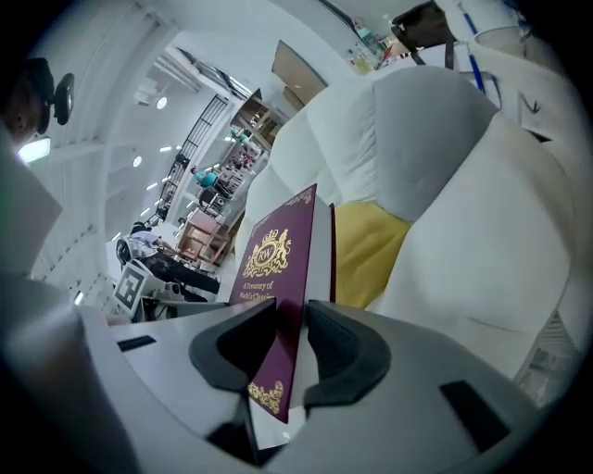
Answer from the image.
closer: point x=407, y=216 or point x=346, y=218 - Point x=407, y=216
depth at point x=288, y=149 - 18.5 inches
less depth (point x=176, y=201 vs point x=356, y=259) - Point x=356, y=259
camera proximity point x=361, y=239 vs point x=192, y=235 - Point x=361, y=239
3D distance between point x=361, y=239 and point x=176, y=201 - 320.8 inches
